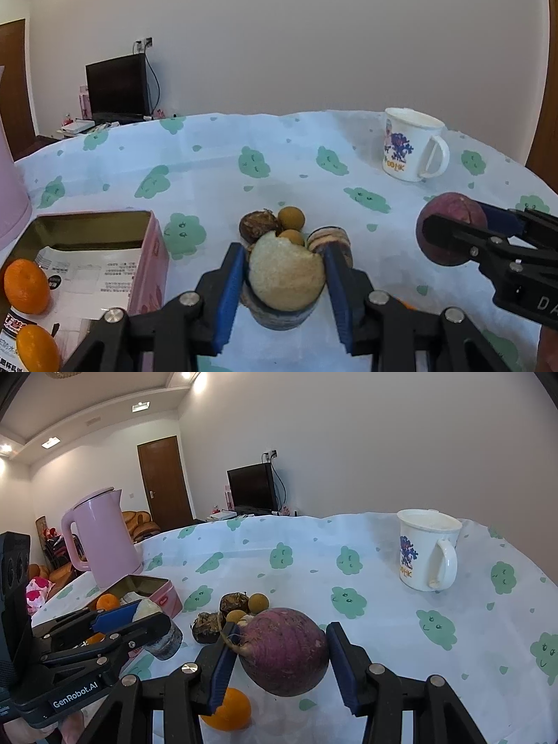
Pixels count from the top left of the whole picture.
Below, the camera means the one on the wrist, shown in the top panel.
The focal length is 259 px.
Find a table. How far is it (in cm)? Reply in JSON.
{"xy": [292, 157], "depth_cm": 39.6}
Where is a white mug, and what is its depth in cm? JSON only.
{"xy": [413, 144], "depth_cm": 33.5}
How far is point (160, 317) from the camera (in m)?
0.066
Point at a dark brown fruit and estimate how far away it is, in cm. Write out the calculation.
Pixel: (259, 225)
Edge pixels: (240, 234), (275, 217)
Apparent size = sqrt((275 - 240)^2 + (234 - 217)^2) = 39 px
True size: about 3.7 cm
Distance from the camera = focal length * true size / apparent size = 259 * 3.7 / 39 = 24.6 cm
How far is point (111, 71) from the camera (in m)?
1.444
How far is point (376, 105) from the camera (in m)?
1.211
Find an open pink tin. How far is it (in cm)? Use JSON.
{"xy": [152, 258], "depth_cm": 16.5}
